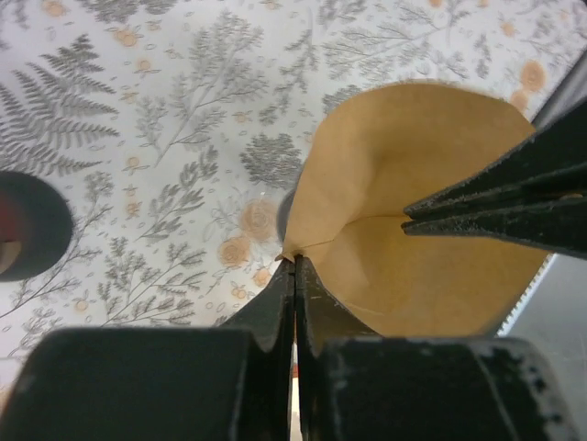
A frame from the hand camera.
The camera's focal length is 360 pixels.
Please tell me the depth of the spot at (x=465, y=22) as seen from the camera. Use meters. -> 0.417
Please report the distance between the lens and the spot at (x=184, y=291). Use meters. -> 0.340
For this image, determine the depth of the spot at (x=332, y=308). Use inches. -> 3.7
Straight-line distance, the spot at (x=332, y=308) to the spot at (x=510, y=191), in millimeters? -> 57
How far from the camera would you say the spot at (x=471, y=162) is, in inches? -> 6.2
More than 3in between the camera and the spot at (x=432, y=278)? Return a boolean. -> True
